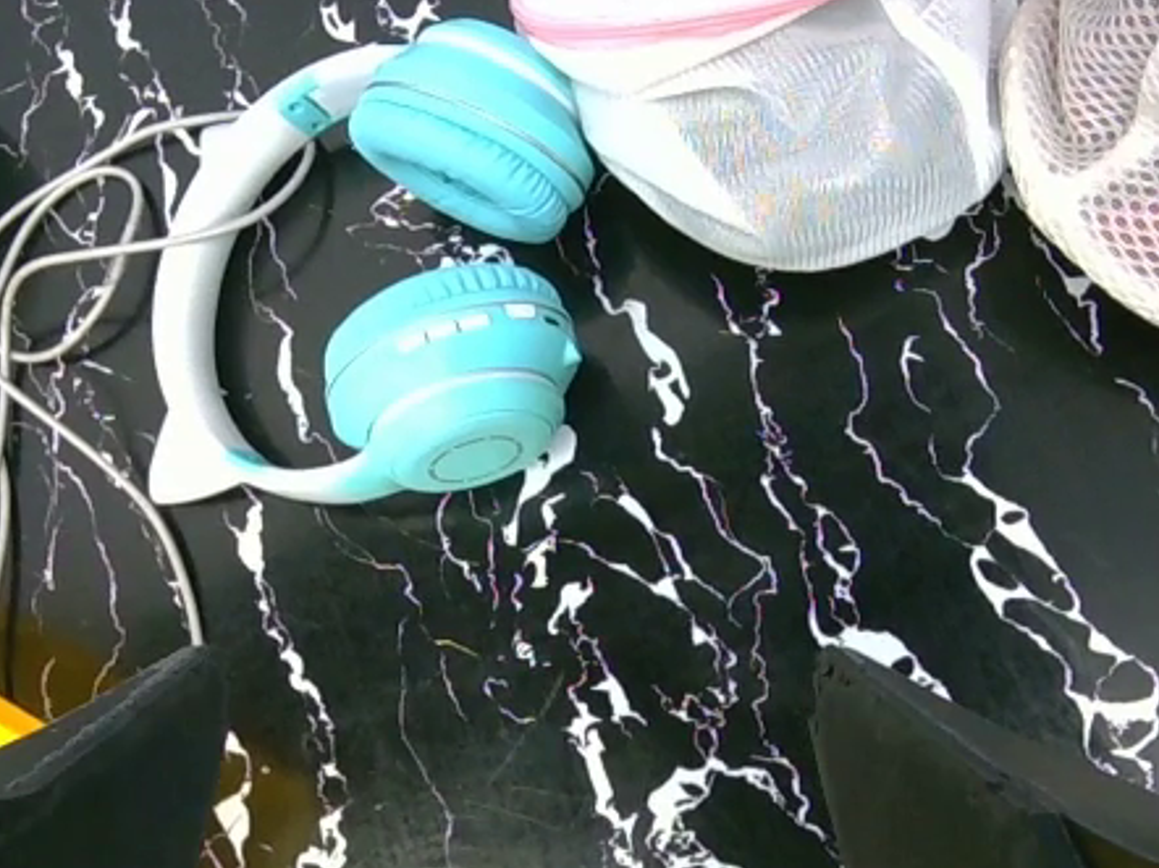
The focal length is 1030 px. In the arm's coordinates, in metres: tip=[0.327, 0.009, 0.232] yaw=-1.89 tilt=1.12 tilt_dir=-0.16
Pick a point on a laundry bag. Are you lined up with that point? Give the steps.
Laundry bag: pixel (780, 64)
Going straight down, the gripper lands at: (715, 735)
Offset right in the picture: about 0.040 m
Offset up in the picture: about 0.193 m
Picture right, in the arm's axes = (cos(yaw), sin(yaw)) = (cos(-1.89), sin(-1.89)) = (-0.314, -0.949)
Picture up, in the arm's axes = (-sin(yaw), cos(yaw)) = (0.949, -0.314)
Move = offset right * picture right + offset up * picture up = 0.040 * (-0.314, -0.949) + 0.193 * (0.949, -0.314) = (0.171, -0.099) m
Target = tip + move = (0.327, 0.009) + (0.171, -0.099) = (0.498, -0.090) m
Length of the move = sqrt(0.171^2 + (-0.099)^2) = 0.198 m
Lined up (within 0.02 m)? 0.198 >= 0.02, so no
